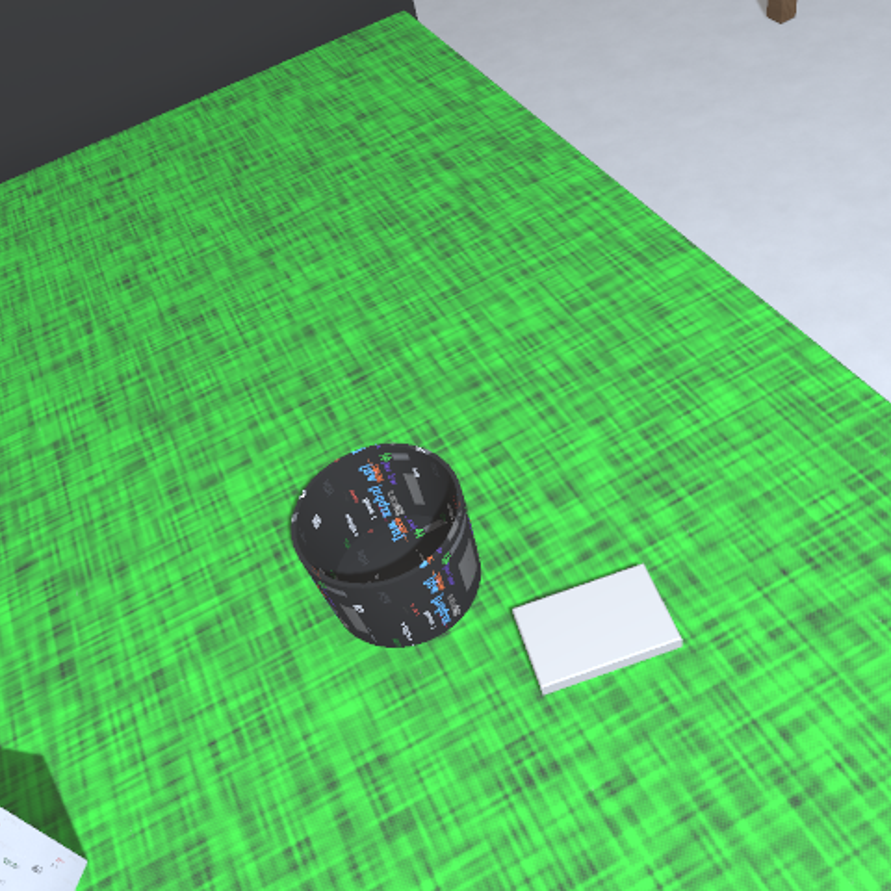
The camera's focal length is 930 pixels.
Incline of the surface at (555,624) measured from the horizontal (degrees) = 0
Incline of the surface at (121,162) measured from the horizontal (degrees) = 0
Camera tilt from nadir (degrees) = 42
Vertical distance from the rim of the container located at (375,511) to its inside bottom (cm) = 5.9
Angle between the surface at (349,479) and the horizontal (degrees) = 88
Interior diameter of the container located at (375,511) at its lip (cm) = 8.2
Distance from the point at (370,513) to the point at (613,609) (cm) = 14.6
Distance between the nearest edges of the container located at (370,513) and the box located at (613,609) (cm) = 2.4
